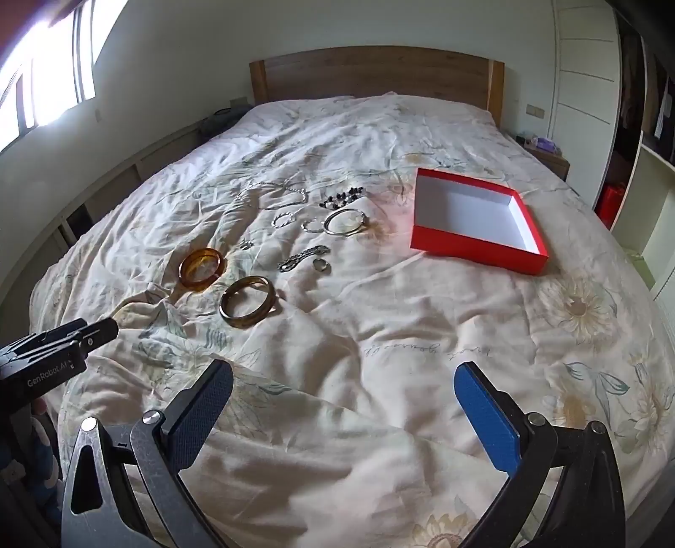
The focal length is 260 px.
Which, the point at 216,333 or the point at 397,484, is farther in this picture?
the point at 216,333

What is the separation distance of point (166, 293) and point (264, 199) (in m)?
0.268

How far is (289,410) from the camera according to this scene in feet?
0.654

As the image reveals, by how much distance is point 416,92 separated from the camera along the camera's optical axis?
4.548ft

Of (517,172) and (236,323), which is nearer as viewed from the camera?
(236,323)

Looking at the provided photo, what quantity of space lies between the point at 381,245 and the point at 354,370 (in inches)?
7.57

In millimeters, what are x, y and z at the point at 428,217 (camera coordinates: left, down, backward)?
(-137, -114, -397)

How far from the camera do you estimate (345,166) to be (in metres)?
0.582

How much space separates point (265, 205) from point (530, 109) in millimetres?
2153

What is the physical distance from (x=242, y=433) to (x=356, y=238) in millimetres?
293

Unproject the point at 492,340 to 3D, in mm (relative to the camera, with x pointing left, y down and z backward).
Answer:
(-157, 56, -238)

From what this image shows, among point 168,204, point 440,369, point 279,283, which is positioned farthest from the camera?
point 168,204

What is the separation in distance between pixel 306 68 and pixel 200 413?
2.108 m

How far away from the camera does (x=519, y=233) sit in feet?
1.213

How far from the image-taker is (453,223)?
1.269 ft

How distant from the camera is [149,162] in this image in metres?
1.235

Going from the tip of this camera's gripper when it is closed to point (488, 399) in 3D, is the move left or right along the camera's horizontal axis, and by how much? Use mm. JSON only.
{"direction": "right", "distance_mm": 49}

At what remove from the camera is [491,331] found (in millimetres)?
246

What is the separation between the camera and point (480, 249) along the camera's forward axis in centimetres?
30.5

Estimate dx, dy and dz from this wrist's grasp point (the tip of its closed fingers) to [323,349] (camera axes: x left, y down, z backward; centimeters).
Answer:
(2.1, 2.5, -12.3)

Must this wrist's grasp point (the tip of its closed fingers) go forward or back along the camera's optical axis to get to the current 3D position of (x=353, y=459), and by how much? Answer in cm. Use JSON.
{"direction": "forward", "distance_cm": 4.7}

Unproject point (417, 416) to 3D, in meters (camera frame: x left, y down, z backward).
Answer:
(-0.061, 0.108, -0.192)

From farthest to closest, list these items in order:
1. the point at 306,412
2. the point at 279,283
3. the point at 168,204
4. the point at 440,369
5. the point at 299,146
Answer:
the point at 299,146, the point at 168,204, the point at 279,283, the point at 440,369, the point at 306,412

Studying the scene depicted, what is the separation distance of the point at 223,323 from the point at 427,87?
6.304 ft

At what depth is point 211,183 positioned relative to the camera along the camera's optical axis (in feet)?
1.791

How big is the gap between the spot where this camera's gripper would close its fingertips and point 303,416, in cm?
10.6

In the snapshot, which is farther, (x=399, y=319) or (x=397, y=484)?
(x=399, y=319)
